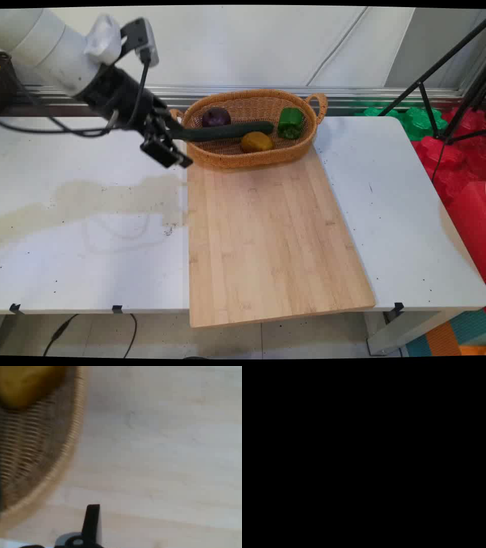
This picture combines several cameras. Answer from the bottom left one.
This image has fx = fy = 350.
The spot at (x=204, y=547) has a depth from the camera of thirty-eight centimetres.
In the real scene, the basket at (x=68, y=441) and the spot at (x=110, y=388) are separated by thirteen centimetres, point to point.
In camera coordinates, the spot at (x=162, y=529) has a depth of thirty-nine centimetres.
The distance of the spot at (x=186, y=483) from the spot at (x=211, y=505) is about three centimetres.
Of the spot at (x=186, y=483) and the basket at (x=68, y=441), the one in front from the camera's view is the basket at (x=68, y=441).
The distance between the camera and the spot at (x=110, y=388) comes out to forty-four centimetres.
